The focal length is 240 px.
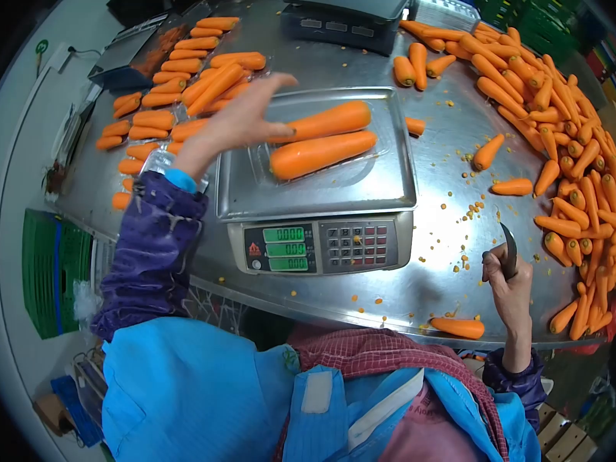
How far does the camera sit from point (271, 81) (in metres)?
0.243

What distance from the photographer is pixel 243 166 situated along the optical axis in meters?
0.396

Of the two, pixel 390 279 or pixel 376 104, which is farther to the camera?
pixel 390 279

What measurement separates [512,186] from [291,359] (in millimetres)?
610

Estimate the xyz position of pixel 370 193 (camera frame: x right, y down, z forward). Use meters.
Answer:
(0.098, -0.059, 0.363)

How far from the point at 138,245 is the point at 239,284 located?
333mm

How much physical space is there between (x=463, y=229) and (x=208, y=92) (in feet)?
2.187

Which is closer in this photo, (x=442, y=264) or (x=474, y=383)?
(x=474, y=383)

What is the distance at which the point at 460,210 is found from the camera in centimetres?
44.2

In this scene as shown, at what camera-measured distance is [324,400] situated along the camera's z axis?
0.487 feet

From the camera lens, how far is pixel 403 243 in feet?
1.312

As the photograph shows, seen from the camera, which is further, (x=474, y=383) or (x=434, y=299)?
(x=434, y=299)

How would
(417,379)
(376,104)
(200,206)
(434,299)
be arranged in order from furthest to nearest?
(434,299) → (376,104) → (200,206) → (417,379)

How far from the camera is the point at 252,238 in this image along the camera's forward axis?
42.7 cm

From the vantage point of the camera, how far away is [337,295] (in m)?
0.464

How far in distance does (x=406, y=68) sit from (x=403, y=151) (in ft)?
0.995

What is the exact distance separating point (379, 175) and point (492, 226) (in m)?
0.322

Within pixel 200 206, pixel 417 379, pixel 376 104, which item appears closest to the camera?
pixel 417 379

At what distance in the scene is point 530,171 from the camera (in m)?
0.425

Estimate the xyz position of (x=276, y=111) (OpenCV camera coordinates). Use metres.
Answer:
(-0.061, -0.223, 0.402)

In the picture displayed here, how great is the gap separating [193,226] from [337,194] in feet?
0.744

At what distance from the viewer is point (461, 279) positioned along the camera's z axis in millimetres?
426

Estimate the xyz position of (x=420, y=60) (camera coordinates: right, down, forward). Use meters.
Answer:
(0.286, -0.451, 0.451)
